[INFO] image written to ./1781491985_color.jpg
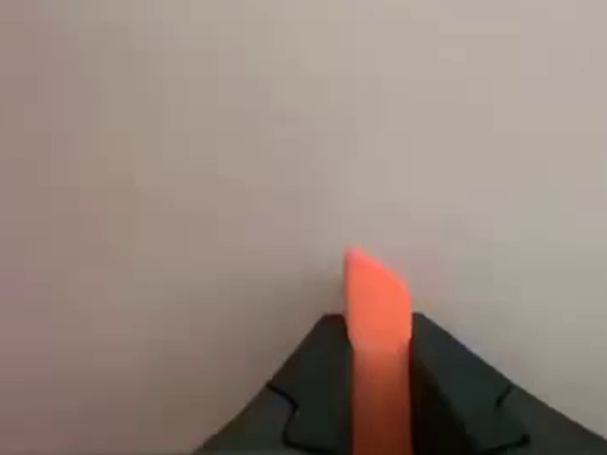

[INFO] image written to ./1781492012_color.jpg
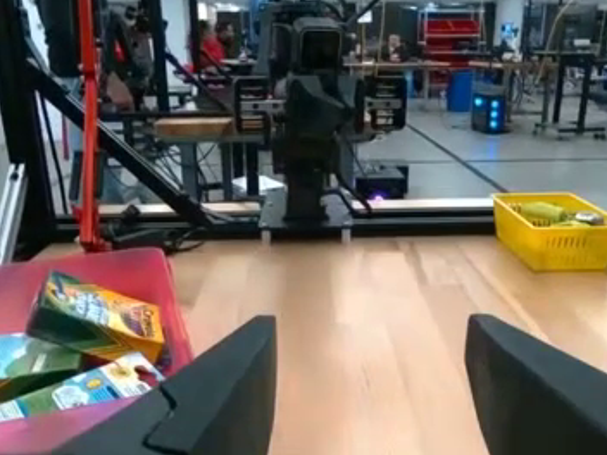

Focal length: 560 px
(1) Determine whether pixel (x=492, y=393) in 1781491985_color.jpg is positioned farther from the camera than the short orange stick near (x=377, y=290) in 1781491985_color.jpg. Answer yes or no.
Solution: No
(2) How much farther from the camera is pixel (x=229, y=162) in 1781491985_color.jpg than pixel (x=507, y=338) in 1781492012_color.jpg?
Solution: 1.1 in
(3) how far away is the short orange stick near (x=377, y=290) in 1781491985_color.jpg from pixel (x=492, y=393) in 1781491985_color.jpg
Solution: 1.3 in
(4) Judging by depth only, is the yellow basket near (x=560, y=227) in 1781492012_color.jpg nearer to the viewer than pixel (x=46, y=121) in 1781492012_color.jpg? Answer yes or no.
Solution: Yes
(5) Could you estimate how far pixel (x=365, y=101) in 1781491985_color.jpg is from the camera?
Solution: 4.7 in
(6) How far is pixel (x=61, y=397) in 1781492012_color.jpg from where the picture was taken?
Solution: 13.9 in
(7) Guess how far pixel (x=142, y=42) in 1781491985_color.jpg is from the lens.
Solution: 4.9 in
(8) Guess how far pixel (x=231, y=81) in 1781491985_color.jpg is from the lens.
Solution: 4.8 in
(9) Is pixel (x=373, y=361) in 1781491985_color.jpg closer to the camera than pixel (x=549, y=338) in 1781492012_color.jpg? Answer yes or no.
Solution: Yes
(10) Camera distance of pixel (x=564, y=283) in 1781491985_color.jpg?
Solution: 4.3 in
